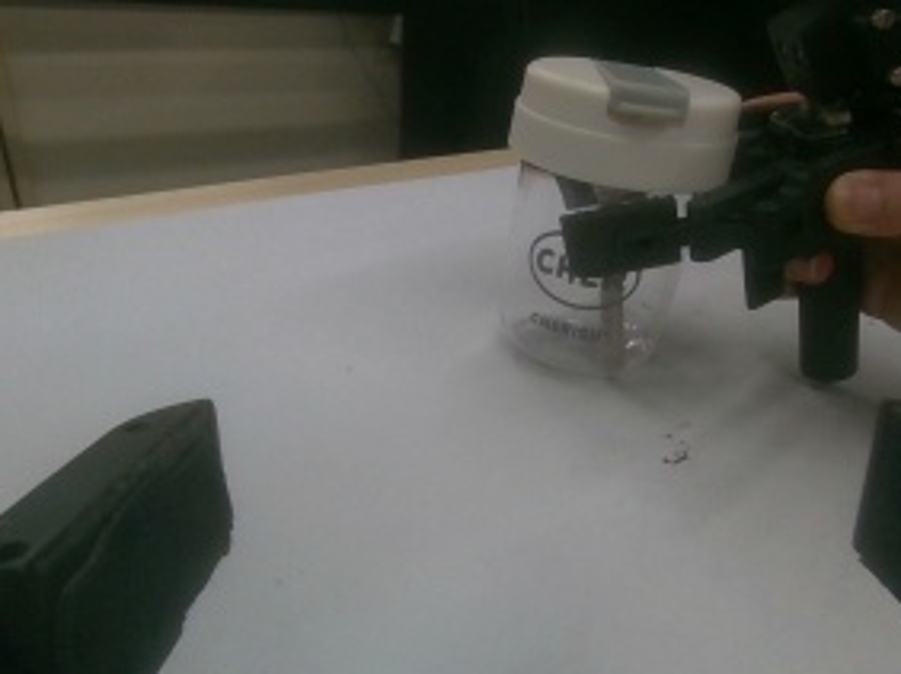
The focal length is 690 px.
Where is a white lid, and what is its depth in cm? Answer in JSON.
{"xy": [621, 126], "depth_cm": 22.5}
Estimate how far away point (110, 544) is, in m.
0.07
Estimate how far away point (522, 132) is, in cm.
24.7
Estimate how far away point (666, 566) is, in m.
0.20
